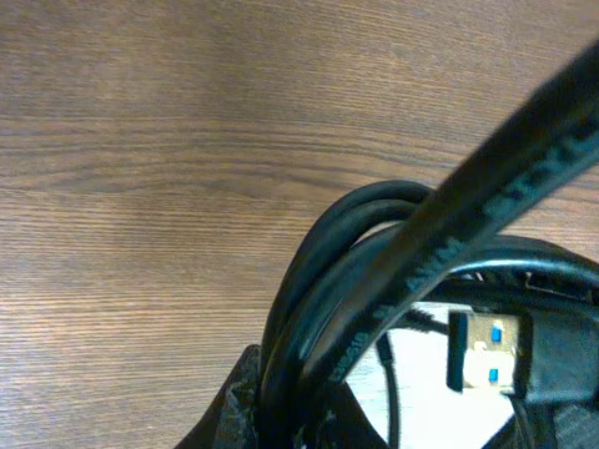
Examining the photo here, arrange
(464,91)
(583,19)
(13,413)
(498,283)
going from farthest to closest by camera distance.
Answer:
(583,19), (464,91), (13,413), (498,283)

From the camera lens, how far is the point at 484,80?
270 mm

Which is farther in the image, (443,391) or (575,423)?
(443,391)

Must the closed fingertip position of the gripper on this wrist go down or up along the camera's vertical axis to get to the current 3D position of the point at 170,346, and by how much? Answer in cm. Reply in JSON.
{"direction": "down", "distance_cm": 3.3}

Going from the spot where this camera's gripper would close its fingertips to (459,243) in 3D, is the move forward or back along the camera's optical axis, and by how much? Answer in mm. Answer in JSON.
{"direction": "back", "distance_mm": 45}

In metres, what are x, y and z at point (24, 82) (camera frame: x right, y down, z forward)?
(-0.136, -0.070, 0.197)

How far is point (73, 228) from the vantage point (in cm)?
20.5

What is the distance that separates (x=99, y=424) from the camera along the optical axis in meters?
0.212

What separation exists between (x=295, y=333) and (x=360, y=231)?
2.7 cm

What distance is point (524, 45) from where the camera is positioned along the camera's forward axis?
278 millimetres

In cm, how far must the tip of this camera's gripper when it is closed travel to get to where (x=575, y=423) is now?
8.2

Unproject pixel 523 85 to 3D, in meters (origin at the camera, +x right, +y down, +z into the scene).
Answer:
(0.154, -0.096, 0.279)

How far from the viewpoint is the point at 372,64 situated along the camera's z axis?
0.812 ft

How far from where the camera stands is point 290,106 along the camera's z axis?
0.234 m

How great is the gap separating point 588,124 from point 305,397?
0.059 m

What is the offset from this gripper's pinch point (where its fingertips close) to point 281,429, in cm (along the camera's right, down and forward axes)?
(-0.1, 0.3, -2.2)

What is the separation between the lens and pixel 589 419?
0.108m

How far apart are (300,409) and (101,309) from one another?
0.173 metres

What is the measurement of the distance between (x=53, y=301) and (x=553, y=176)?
22.6 cm

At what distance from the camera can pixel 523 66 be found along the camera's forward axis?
0.913 feet

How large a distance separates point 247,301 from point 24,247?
117 millimetres

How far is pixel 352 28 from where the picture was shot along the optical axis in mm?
243

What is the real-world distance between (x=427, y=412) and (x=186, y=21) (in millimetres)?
280

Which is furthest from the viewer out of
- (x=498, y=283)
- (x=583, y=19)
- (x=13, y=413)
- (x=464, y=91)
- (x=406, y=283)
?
(x=583, y=19)

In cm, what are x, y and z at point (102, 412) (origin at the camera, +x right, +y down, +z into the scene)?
(-10.4, 10.0, 21.2)

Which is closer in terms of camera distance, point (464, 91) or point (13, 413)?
point (13, 413)

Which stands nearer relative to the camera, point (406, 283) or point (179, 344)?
point (406, 283)
